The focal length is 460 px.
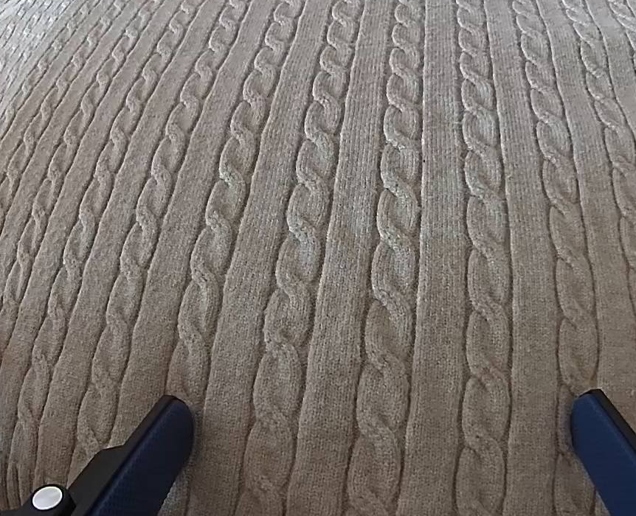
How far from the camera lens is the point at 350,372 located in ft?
0.367

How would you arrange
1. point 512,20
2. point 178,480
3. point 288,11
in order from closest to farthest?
point 178,480 < point 512,20 < point 288,11

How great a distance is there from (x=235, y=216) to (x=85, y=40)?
17.0 centimetres

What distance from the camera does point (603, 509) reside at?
8.4cm

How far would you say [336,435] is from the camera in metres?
0.105

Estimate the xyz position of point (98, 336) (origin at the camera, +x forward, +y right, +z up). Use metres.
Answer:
(0.128, -0.069, -0.023)

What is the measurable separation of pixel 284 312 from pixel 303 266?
1.5 centimetres

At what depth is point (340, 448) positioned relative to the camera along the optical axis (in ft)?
0.338

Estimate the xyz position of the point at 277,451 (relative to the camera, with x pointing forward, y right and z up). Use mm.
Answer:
(105, -11, -47)

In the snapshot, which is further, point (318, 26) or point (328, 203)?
point (318, 26)

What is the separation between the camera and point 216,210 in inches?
5.70

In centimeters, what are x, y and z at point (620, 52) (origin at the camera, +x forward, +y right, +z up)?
(15.6, 13.2, 9.5)

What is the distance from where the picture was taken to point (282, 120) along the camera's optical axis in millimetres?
161

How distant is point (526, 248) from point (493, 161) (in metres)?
0.032

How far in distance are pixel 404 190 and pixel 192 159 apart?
77 mm

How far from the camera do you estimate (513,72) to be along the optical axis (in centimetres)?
15.5

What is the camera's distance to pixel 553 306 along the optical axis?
0.370ft

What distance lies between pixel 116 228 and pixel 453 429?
0.125m

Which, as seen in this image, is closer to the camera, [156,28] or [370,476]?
[370,476]

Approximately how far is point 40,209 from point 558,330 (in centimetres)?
19.0

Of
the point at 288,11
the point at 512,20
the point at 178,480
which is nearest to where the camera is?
the point at 178,480

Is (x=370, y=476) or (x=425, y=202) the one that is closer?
(x=370, y=476)

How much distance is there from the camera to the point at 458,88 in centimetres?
15.5
